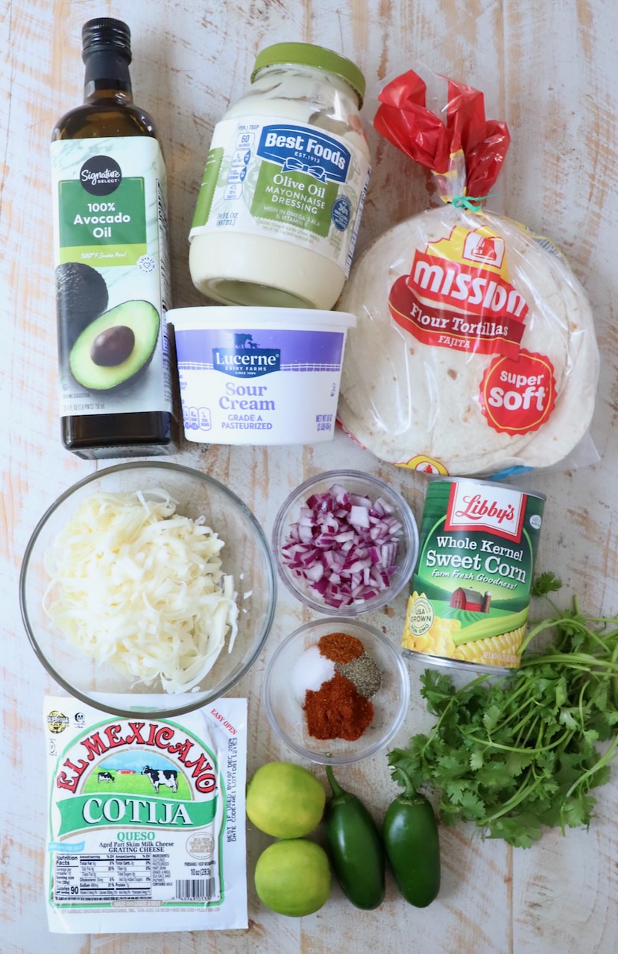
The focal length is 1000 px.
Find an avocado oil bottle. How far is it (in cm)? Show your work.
Position in the image: (112, 261)
Edges: (101, 17), (116, 456)
Span in pixels = √((116 − 101)² + (456 − 17)²) = 439 px
Physical span ≈ 26.5 cm
Depth = focal length × physical span / span in pixels = 1000 × 26.5 / 439 = 60.4 cm
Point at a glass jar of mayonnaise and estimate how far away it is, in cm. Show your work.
Position in the image: (284, 184)
Edges: (253, 304), (317, 47)
Span in pixels = √((317 − 253)² + (304 − 47)²) = 265 px
Physical span ≈ 15.4 cm
Depth = focal length × physical span / span in pixels = 1000 × 15.4 / 265 = 58.1 cm
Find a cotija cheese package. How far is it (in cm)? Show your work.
Position in the image: (145, 818)
Edges: (145, 697), (149, 931)
Span in pixels = √((149 − 145)² + (931 − 697)²) = 234 px
Physical span ≈ 15.2 cm
Depth = focal length × physical span / span in pixels = 1000 × 15.2 / 234 = 65.0 cm
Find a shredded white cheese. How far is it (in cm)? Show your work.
Position in the image: (142, 589)
Edges: (75, 511), (211, 668)
Span in pixels = √((211 − 75)² + (668 − 511)²) = 208 px
Physical span ≈ 12.9 cm
Depth = focal length × physical span / span in pixels = 1000 × 12.9 / 208 = 62.0 cm
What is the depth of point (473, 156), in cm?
63.9
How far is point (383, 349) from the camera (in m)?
0.639
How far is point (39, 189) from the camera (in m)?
0.663
